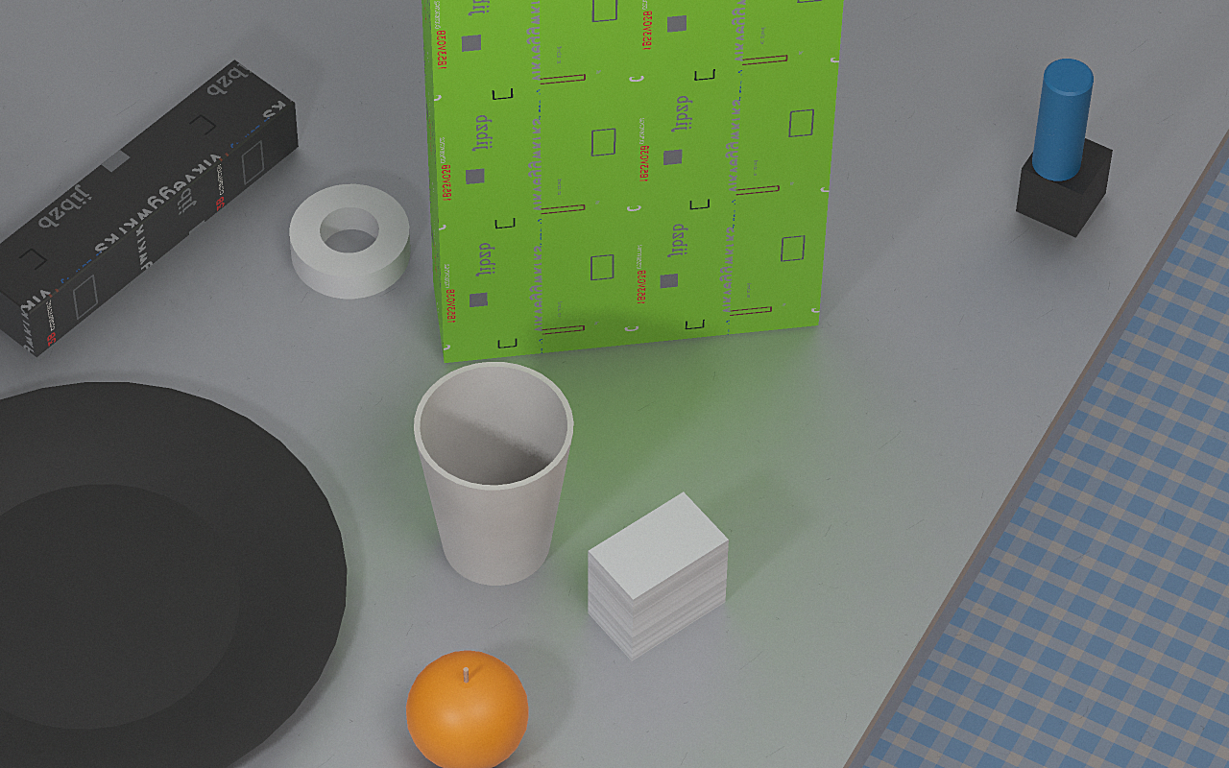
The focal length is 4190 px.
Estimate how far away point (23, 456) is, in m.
2.173
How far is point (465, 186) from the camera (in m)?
2.111
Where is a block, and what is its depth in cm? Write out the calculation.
Pixel: (657, 576)
Edges: (592, 616), (723, 534)
Size in pixels = √((723 − 592)² + (616 − 534)²) = 155 px
Physical size ≈ 8.2 cm
Distance = focal length × physical size / size in pixels = 4190 × 8.2 / 155 = 221.7 cm
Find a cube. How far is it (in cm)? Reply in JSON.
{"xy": [1067, 195], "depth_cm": 225.9}
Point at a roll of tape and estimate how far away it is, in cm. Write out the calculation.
Pixel: (352, 267)
Edges: (290, 241), (409, 241)
Size in pixels = 409 − 290 = 119 px
Physical size ≈ 6.4 cm
Distance = focal length × physical size / size in pixels = 4190 × 6.4 / 119 = 225.3 cm
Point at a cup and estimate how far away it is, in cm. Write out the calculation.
Pixel: (494, 447)
Edges: (477, 363), (531, 574)
Size in pixels = √((531 − 477)² + (574 − 363)²) = 218 px
Physical size ≈ 11.6 cm
Distance = focal length × physical size / size in pixels = 4190 × 11.6 / 218 = 223.0 cm
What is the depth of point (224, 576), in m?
2.137
